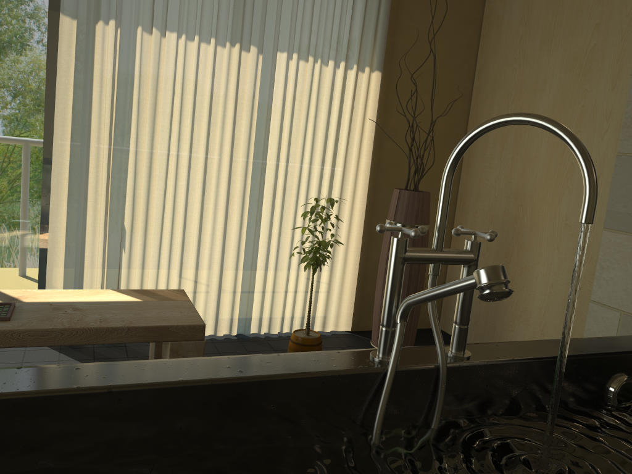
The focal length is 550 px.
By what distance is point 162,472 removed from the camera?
780mm

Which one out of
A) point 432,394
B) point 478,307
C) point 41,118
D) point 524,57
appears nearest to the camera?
point 432,394

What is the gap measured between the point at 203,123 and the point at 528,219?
6.13ft

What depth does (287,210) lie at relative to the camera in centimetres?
316

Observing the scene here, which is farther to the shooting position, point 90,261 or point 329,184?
point 329,184

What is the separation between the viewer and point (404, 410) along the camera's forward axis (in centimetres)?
99

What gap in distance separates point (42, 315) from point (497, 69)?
283cm

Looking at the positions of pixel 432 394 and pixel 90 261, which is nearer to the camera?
pixel 432 394

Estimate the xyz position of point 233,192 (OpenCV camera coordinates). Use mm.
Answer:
(-454, -197, 3015)

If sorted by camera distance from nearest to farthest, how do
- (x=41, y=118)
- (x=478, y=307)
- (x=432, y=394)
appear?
(x=432, y=394) < (x=41, y=118) < (x=478, y=307)

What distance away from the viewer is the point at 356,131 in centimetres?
324

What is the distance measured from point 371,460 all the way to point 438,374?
218mm

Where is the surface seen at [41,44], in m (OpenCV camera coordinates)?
(-1.37, -0.92, 2.73)

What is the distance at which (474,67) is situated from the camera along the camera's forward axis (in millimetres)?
3548

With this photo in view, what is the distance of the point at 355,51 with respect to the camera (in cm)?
316

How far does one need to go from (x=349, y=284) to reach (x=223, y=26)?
1.66 m

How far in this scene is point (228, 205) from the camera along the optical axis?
3021 millimetres

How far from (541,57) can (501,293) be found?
8.76 ft

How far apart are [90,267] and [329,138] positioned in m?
1.48

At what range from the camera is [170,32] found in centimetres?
277

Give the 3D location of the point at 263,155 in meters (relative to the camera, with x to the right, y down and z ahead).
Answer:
(-0.29, -0.41, 3.05)

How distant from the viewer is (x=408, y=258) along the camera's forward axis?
0.97 meters
